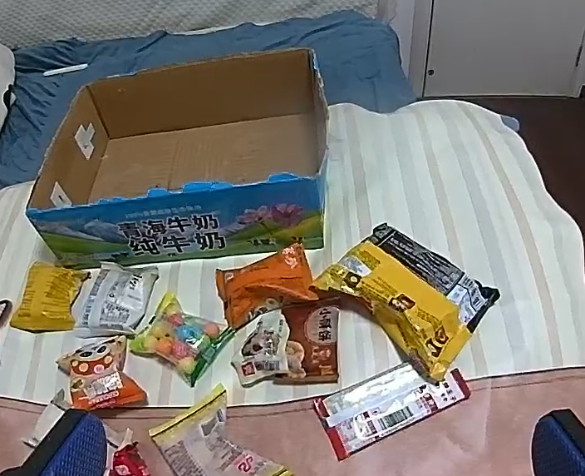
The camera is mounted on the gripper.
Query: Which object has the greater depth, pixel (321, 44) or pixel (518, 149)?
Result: Pixel (321, 44).
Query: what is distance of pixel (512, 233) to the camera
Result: 21.3 inches.
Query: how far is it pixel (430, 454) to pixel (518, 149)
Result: 17.1 inches.
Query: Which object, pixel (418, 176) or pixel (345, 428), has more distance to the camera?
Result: Pixel (418, 176).
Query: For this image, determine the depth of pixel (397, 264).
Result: 19.9 inches.
